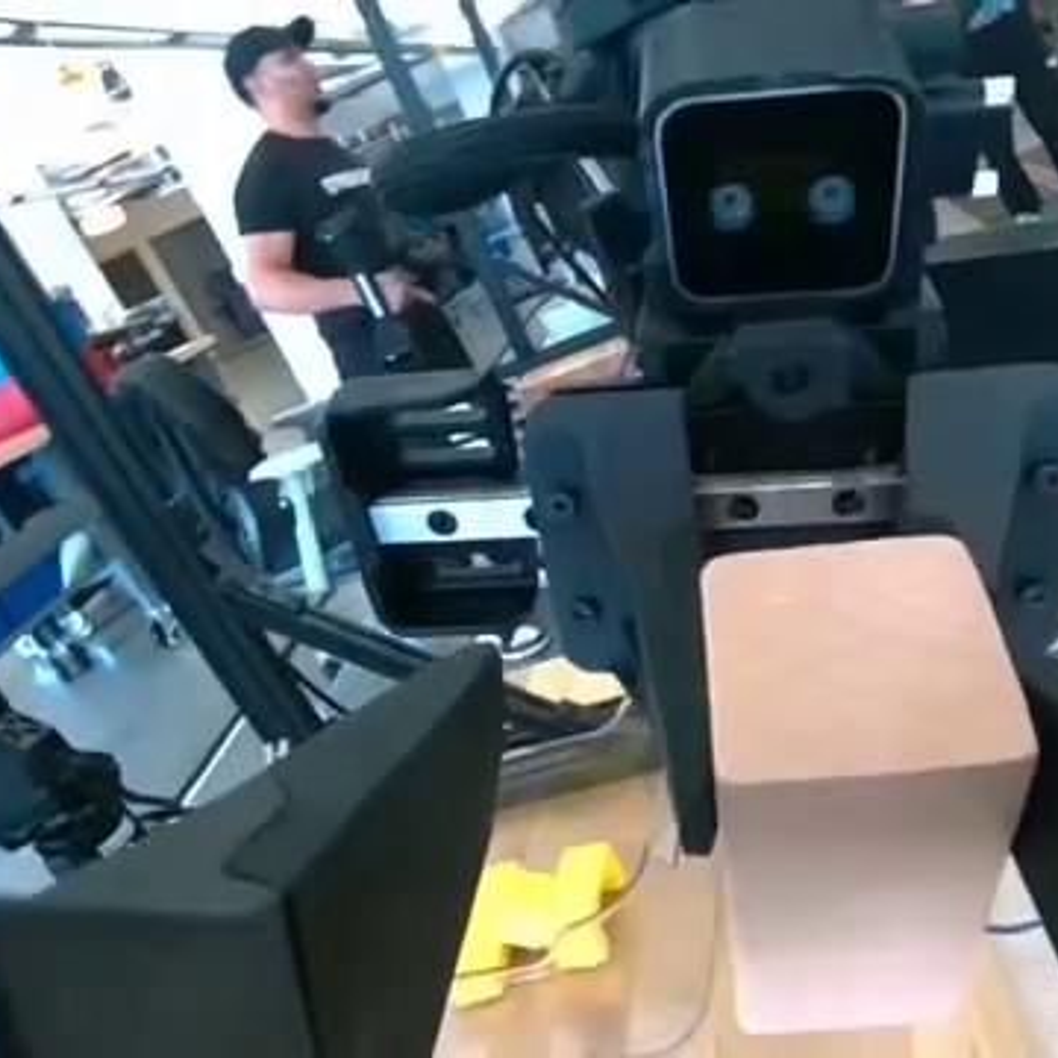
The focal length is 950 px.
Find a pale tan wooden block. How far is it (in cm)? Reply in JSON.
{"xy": [874, 730], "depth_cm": 9.0}
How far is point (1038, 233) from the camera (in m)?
2.33
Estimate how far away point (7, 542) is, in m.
3.33
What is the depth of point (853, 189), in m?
0.17
